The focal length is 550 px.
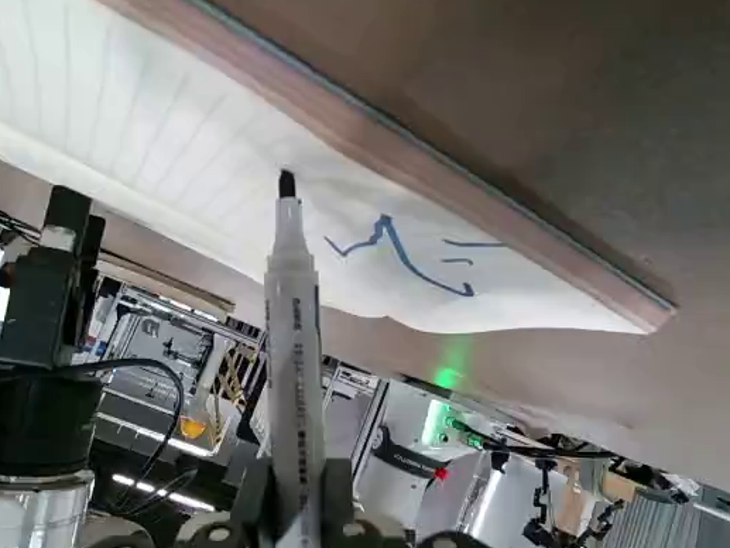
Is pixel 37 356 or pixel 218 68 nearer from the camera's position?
pixel 218 68

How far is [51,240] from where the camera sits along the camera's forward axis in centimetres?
29.0

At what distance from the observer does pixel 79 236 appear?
30.3cm

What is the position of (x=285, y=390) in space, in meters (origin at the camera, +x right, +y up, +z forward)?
(-0.020, -0.029, 0.134)

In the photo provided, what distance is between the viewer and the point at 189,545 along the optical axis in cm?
10.1

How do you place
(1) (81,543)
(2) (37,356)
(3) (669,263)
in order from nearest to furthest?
(3) (669,263), (2) (37,356), (1) (81,543)

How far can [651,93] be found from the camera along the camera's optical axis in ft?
0.26

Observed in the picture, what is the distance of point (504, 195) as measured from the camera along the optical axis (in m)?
0.12

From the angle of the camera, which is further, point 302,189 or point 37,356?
point 37,356

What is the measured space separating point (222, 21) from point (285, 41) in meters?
0.01

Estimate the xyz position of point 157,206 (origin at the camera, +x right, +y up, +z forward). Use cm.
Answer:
(-9.1, 2.9, 23.4)

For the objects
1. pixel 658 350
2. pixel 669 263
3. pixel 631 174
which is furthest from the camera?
pixel 658 350

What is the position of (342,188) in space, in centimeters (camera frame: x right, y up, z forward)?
(-0.6, 2.1, 13.7)

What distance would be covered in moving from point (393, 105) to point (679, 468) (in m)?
0.61

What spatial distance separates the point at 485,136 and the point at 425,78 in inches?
0.70

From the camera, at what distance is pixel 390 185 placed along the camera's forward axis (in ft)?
0.41

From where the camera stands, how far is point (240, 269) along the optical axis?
13.79 inches

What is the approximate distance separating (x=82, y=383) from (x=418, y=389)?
2.227 ft

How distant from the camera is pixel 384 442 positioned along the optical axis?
3.083 feet

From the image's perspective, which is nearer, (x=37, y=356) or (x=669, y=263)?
(x=669, y=263)

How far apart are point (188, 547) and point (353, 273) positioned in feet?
0.44

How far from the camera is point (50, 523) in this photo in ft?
0.99

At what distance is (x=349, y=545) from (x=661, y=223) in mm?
88
